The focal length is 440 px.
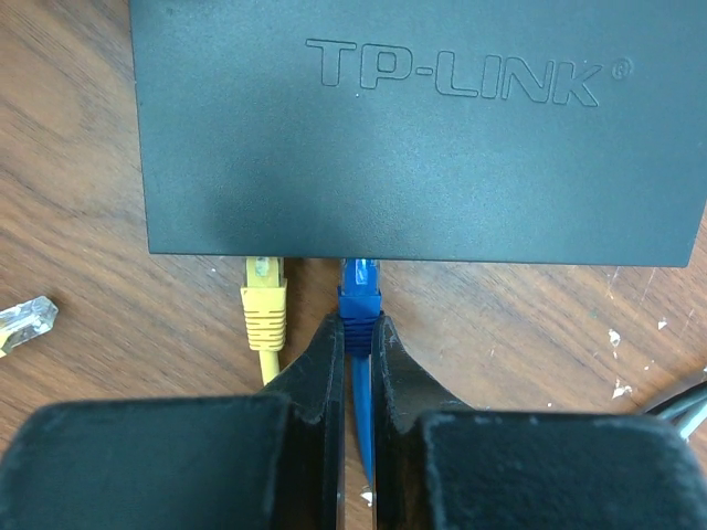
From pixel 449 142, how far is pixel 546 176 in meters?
0.029

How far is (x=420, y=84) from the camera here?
0.106 metres

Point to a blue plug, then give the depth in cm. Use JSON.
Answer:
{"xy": [359, 296], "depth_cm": 13.1}

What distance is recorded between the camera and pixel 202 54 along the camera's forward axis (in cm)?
9.8

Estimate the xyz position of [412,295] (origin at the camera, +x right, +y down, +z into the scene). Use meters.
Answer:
(0.017, 0.008, 0.152)

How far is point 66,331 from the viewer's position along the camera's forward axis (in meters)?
0.142

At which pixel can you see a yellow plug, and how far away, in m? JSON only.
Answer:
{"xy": [263, 304], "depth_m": 0.130}

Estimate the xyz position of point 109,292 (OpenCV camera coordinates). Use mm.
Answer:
(-82, 7, 140)

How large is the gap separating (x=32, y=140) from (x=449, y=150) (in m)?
0.119

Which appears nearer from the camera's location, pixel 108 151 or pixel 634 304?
pixel 108 151

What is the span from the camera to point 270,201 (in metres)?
0.110

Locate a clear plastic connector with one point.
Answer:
[24,322]

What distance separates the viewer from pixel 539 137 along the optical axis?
0.114 meters

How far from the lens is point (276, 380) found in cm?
8.9

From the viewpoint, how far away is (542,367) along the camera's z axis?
16.6cm

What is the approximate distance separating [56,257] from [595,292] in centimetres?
18.4

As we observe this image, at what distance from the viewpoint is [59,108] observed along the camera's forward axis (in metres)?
0.123

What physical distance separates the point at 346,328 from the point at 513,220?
5.8 centimetres

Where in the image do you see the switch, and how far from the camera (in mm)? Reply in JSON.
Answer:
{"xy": [420, 144], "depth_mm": 110}

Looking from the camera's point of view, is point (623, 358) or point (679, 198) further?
point (623, 358)

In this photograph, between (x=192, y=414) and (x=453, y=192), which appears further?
(x=453, y=192)
